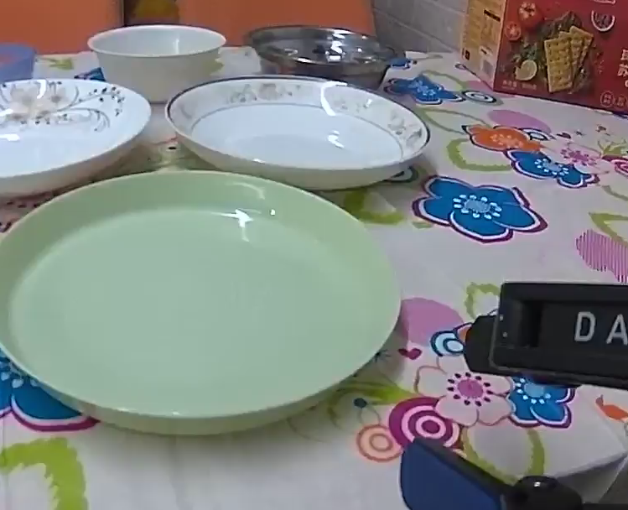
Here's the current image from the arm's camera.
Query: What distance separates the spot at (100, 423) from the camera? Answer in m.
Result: approximately 0.211m
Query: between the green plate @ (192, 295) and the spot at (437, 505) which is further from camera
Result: the green plate @ (192, 295)
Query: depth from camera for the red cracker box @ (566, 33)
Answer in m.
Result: approximately 0.618m
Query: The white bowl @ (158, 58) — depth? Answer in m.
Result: approximately 0.460m
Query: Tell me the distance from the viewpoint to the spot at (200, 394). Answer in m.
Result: approximately 0.231m
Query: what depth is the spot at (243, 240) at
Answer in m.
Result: approximately 0.330m
